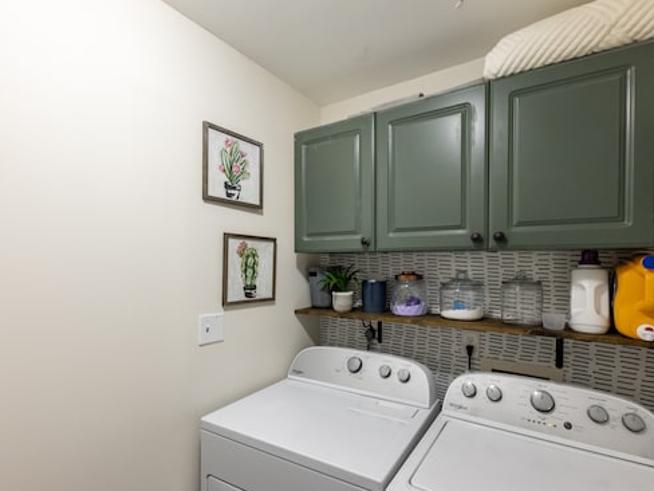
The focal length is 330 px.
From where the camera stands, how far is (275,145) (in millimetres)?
1729

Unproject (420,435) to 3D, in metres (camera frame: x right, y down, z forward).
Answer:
(0.34, 0.69, 1.17)

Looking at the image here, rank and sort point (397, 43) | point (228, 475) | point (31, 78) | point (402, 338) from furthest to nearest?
point (402, 338)
point (397, 43)
point (228, 475)
point (31, 78)

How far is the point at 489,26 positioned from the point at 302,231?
1185 millimetres

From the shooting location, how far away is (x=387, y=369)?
57.4 inches

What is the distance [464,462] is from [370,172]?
113 cm

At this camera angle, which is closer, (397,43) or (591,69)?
(591,69)

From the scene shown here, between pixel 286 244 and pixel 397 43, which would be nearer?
pixel 397 43

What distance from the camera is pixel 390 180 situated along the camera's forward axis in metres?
1.44

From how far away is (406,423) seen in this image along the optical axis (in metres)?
1.21

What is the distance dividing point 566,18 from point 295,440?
5.40 feet

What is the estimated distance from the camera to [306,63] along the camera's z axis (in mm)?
1641

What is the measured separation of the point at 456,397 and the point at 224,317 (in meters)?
1.01

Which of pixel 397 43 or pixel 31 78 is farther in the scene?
pixel 397 43

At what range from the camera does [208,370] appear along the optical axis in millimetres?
1388

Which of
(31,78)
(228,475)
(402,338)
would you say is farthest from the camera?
(402,338)

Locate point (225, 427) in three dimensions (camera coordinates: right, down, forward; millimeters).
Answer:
(-364, 663, 1217)

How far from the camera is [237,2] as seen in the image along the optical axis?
127cm

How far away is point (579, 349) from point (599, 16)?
3.82ft

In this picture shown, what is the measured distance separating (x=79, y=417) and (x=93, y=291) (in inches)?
15.1

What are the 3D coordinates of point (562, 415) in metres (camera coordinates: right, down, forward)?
(0.81, 0.58, 1.09)

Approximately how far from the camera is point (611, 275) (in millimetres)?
1141

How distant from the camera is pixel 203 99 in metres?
1.41
